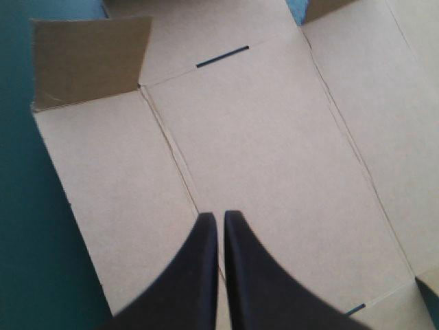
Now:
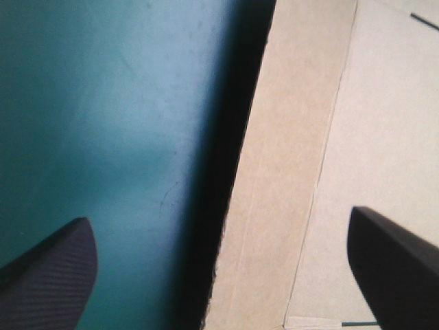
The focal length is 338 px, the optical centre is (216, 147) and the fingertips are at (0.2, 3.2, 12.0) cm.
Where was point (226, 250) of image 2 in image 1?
out of view
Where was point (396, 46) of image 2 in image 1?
[203, 97]
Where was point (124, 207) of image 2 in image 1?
out of view
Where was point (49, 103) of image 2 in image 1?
out of view
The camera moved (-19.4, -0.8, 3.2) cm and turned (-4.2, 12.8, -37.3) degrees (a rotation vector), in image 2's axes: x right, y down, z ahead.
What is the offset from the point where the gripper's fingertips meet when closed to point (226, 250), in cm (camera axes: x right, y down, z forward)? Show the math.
In image 1: out of view, so can't triangulate
Depth ~ 21.0 cm
Right of the camera = (x - centre x) * depth / focal length = (226 - 216) * 21.0 / 338 = 0.6 cm
Down from the camera = (y - centre y) * depth / focal length = (250 - 147) * 21.0 / 338 = 6.4 cm
Offset = (right, down, depth) - fingertips = (0.6, 6.4, 21.0) - (0.2, 3.2, 12.0) = (0.4, 3.2, 9.0) cm
If I closed now, would that point be between the fingertips? no
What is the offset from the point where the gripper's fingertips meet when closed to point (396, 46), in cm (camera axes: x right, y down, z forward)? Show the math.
In image 1: (203, 97)
Lens distortion: small
Corrected for the turn = (203, 97) rotated by (4.2, -12.8, 37.3) degrees = (173, 50)
Disparity in x = 173 - 396 = -223 px
Pixels from centre = 173 - 216 = -43 px
Depth = (focal length * move right - pixels from centre * move ahead) / disparity = (338 * (-19.4) - (-43) * 3.2) / (-223) = (-6557.2 - (-137.6)) / (-223) = -6419.6 / (-223) = 28.8 cm
Right of the camera ~ 15.1 cm
Down from the camera ~ -8.5 cm
Offset = (right, down, depth) - fingertips = (15.1, -8.5, 28.8) - (0.2, 3.2, 12.0) = (14.9, -11.7, 16.8) cm
If I closed now, would that point be between the fingertips? no
